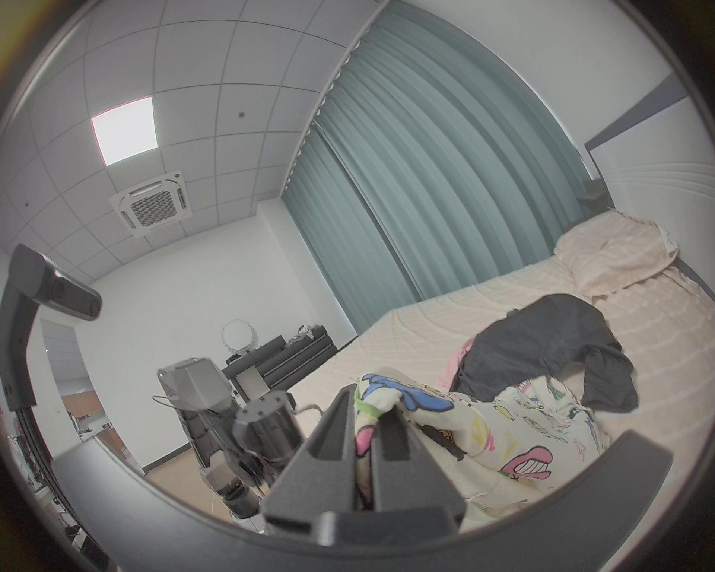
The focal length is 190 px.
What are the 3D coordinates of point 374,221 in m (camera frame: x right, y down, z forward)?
(0.190, -0.703, 2.007)

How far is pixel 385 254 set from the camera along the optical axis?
2.08 meters

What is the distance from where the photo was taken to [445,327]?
0.92 m

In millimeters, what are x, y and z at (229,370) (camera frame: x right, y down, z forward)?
(-1651, 1090, 2111)

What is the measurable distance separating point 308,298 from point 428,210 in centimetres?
217.2

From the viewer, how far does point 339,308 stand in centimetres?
320.3

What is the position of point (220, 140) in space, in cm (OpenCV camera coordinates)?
(-149.6, -159.3, 150.9)

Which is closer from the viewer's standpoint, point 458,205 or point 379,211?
point 458,205

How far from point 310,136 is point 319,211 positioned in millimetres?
1049

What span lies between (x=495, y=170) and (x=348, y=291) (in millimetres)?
2316

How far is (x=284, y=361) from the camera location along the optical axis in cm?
255.1

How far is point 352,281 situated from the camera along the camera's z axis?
8.857ft

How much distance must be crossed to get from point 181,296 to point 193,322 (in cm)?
45.9

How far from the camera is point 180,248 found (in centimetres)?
245.1

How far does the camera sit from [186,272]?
96.04 inches

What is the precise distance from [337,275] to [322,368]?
1702 millimetres

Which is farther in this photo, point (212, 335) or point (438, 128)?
point (212, 335)

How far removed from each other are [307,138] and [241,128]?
2.968ft

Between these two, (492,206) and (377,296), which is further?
(377,296)

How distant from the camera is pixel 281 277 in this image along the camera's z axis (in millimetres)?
3227

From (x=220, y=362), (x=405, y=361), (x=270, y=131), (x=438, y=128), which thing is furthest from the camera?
(x=220, y=362)

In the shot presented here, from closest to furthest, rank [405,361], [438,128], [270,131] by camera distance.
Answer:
[405,361], [438,128], [270,131]

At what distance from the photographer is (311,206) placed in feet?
8.81
